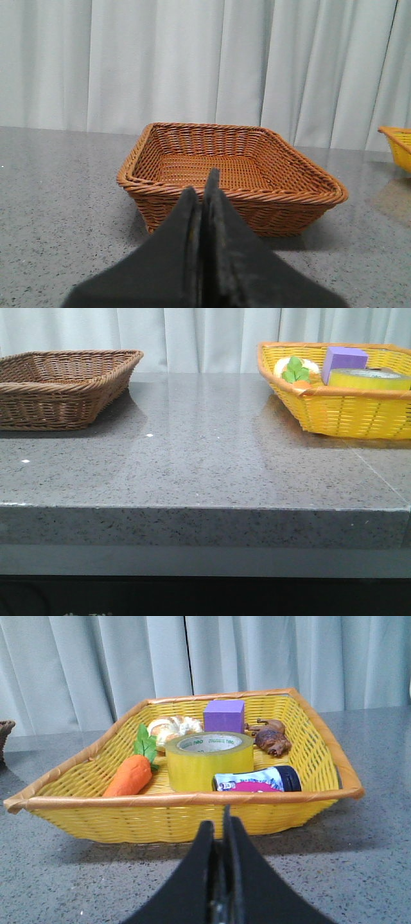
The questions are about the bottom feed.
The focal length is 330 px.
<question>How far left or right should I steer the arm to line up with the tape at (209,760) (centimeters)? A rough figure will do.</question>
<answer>1 centimeter left.</answer>
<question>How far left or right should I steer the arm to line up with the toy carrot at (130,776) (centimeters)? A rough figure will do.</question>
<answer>10 centimeters left.</answer>
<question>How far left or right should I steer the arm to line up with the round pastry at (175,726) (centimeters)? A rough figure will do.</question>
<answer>7 centimeters left.</answer>
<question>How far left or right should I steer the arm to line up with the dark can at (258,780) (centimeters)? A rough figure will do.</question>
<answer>4 centimeters right.</answer>
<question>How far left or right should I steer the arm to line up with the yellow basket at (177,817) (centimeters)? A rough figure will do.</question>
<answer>3 centimeters left.</answer>
